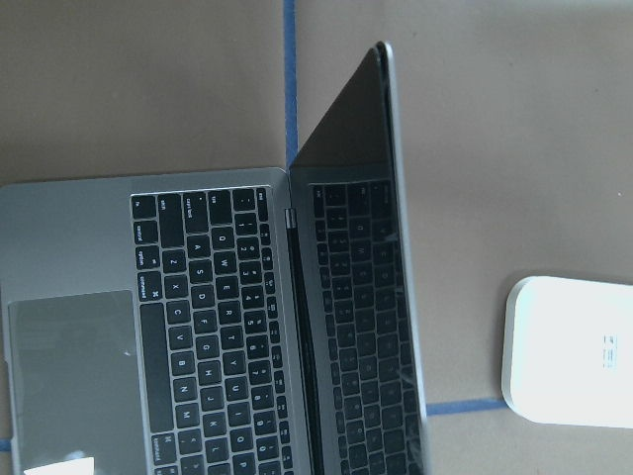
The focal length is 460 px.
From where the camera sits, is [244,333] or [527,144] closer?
[244,333]

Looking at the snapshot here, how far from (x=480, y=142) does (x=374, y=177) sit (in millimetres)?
252

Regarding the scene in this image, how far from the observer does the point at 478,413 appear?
385mm

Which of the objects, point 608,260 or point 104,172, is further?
point 608,260

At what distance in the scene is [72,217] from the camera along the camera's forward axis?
13.49 inches

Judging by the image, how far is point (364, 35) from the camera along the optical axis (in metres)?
0.395

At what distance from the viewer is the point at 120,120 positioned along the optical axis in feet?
1.175

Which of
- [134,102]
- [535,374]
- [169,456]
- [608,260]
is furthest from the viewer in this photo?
[608,260]

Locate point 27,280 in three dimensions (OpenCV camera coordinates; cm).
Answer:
(-21.1, 2.9, 33.4)

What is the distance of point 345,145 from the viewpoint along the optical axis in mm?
228

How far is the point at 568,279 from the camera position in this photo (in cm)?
40.1

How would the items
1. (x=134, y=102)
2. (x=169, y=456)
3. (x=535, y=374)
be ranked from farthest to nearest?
(x=535, y=374)
(x=134, y=102)
(x=169, y=456)

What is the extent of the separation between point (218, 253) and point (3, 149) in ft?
0.581

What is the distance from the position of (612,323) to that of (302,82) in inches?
13.42

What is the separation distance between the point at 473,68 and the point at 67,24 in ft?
1.109

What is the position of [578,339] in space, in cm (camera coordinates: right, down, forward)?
(22.6, 8.6, 39.7)

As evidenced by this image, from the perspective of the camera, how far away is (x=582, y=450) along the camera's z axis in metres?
0.396

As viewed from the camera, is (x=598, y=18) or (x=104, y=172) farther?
(x=598, y=18)

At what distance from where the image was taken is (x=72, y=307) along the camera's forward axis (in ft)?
1.107

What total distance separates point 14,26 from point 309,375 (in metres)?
0.353

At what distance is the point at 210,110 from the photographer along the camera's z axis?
370 millimetres

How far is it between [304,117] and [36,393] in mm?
290

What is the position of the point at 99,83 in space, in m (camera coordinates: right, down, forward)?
(-0.169, -0.122, 0.358)
